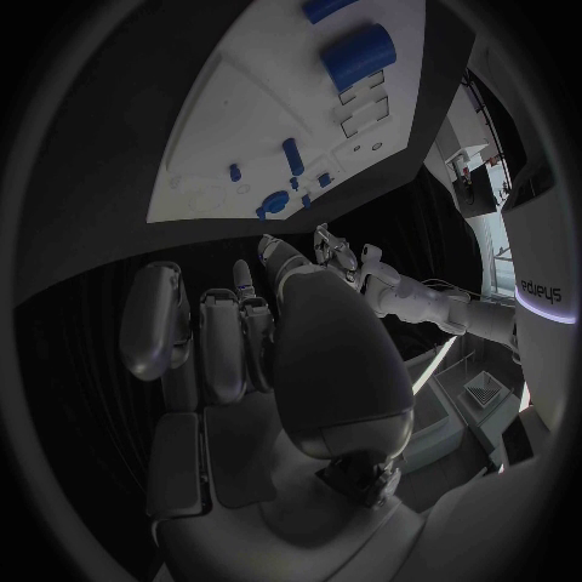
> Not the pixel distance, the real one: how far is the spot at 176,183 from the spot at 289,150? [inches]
About 6 in apart.
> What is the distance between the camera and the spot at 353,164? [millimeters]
It's 295 mm away.
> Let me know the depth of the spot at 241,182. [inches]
Its depth is about 9 in.
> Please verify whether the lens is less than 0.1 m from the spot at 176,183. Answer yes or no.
no
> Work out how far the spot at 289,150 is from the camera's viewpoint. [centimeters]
The depth is 17 cm.
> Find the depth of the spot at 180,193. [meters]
Approximately 0.18 m.
